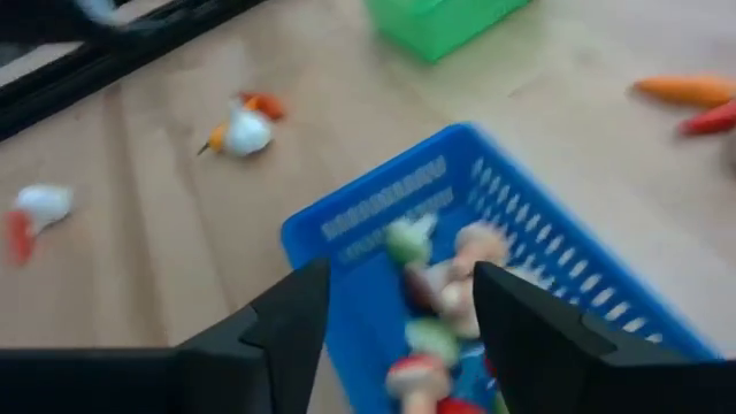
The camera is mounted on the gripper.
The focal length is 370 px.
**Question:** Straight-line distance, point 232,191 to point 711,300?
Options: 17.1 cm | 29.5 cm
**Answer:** 29.5 cm

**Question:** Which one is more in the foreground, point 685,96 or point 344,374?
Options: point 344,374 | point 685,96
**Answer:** point 344,374

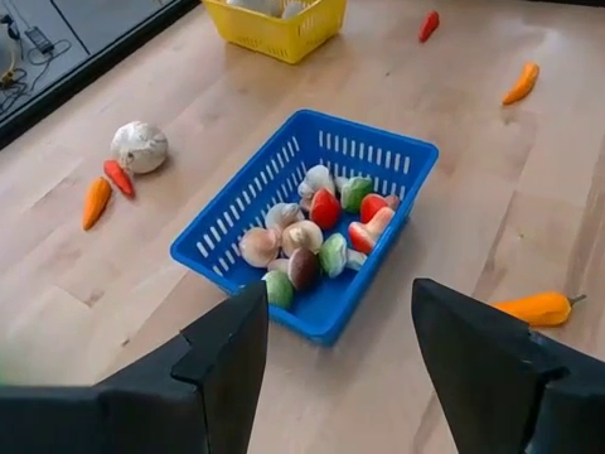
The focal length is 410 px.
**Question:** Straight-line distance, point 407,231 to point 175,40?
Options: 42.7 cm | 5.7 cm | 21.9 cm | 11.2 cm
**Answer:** 42.7 cm

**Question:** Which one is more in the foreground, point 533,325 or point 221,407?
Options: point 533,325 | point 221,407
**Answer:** point 221,407

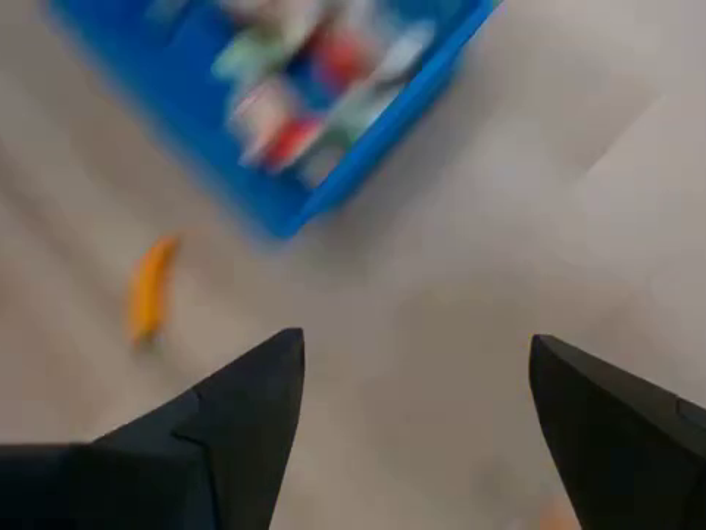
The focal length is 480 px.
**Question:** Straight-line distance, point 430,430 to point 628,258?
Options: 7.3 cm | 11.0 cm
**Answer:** 11.0 cm

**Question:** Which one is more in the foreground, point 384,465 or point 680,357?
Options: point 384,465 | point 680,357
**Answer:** point 680,357

